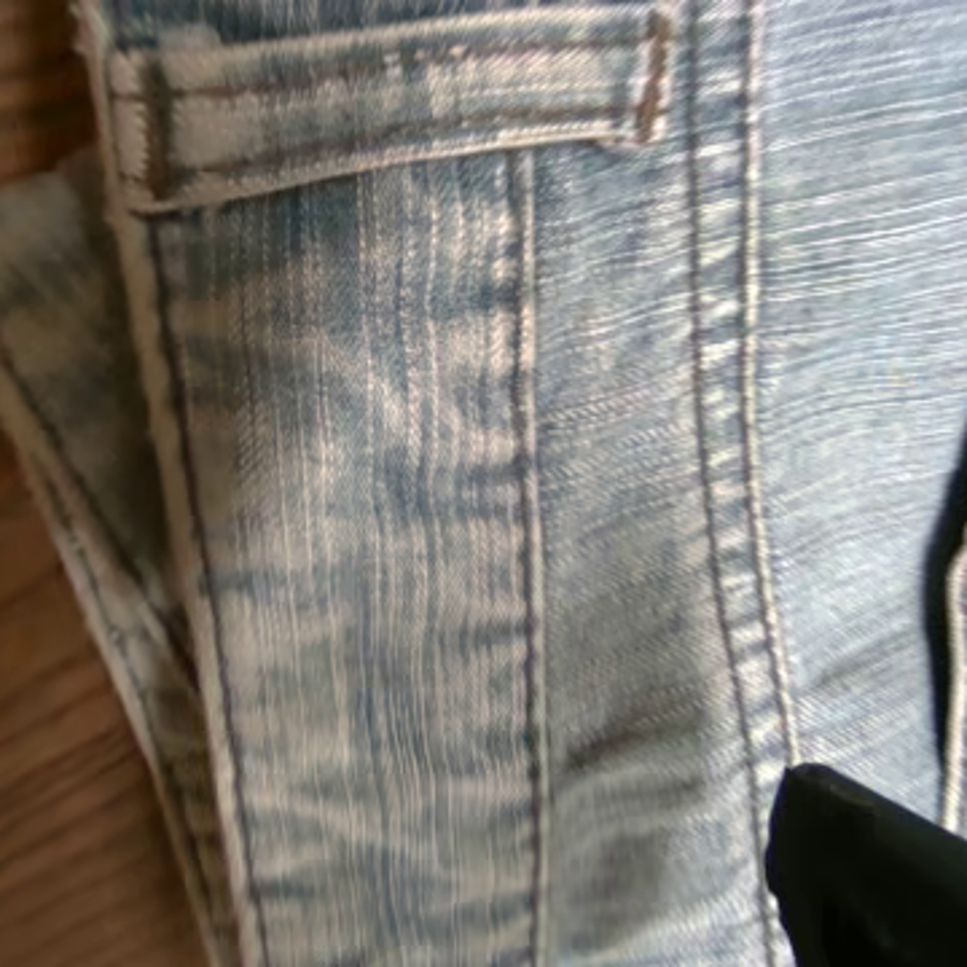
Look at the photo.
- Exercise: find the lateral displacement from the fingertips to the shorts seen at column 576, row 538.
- right: 0.033 m
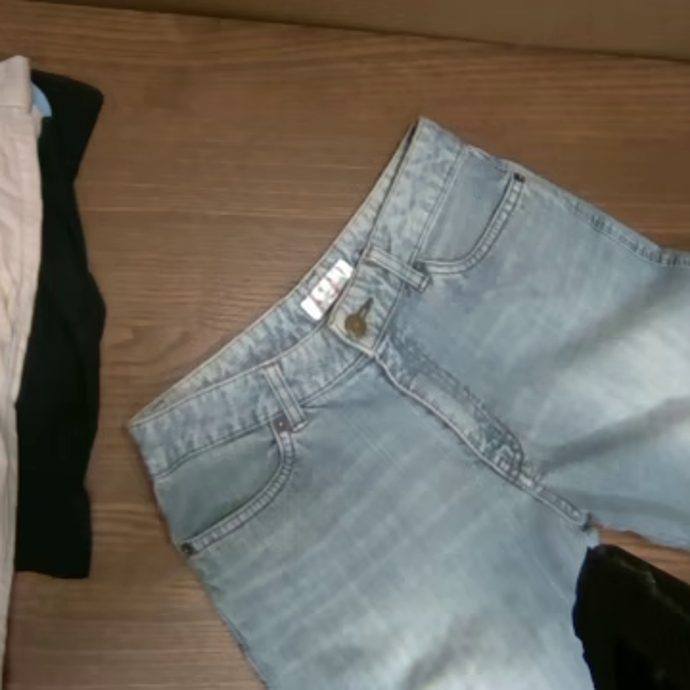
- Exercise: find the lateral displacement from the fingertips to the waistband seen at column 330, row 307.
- right: 0.035 m
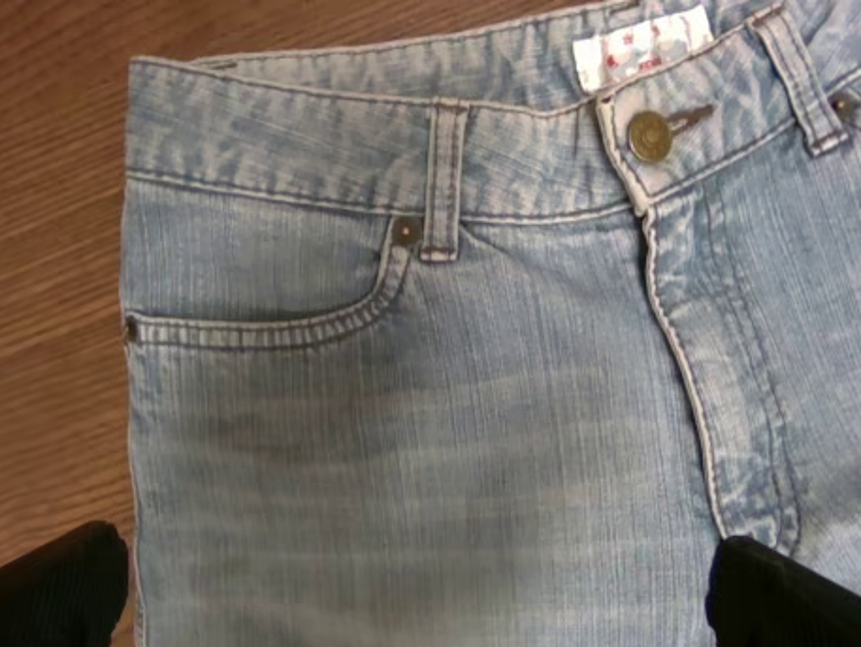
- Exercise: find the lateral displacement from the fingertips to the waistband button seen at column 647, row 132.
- right: 0.080 m
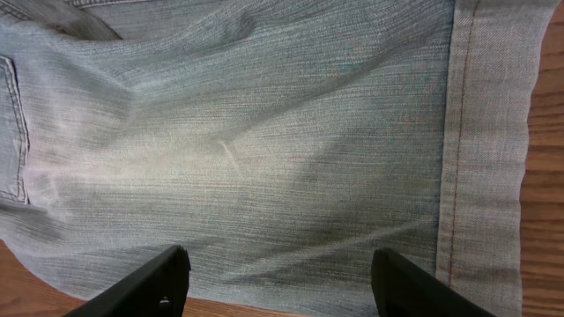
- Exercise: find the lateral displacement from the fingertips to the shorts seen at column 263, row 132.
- left: 0.011 m
